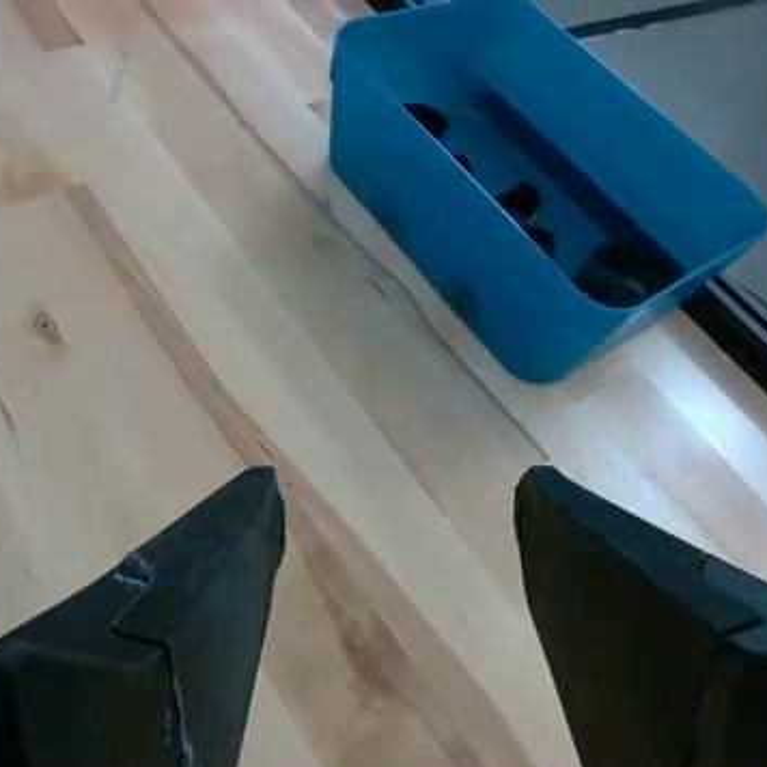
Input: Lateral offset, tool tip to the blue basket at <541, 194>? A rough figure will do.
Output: Right by 9 cm
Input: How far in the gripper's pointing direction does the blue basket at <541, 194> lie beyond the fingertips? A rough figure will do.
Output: 26 cm
